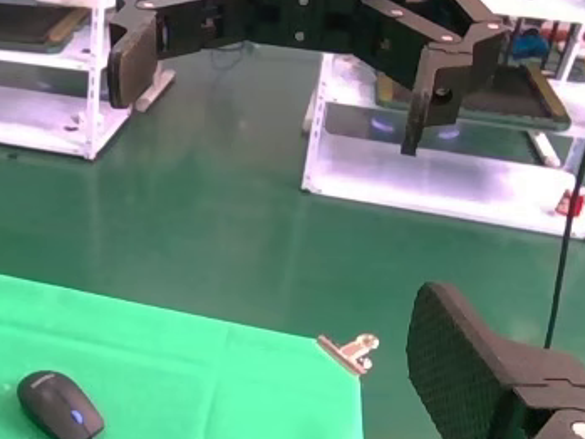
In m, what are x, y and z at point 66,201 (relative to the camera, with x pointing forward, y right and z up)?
(2.336, -0.748, 0.061)

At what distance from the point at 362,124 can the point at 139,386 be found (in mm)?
2027

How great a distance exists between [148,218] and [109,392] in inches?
42.83

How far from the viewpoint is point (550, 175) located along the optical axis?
296.2 cm

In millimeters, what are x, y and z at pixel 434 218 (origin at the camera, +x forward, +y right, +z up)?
(2611, 461, -1)

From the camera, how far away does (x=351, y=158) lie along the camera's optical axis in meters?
2.860

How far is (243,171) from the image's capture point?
8.834 ft

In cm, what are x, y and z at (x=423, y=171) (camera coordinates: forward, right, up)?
(283.6, 45.7, 17.1)

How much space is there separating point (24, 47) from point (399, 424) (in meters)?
1.677

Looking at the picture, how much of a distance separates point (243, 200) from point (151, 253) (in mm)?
471

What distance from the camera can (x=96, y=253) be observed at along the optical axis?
210.8 centimetres

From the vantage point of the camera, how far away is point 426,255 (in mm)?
2402

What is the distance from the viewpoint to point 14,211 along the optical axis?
2.237 meters

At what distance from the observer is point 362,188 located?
2.664 m

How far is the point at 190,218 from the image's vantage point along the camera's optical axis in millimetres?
2361

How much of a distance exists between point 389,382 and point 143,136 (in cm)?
145.8

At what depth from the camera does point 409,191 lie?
8.854 ft
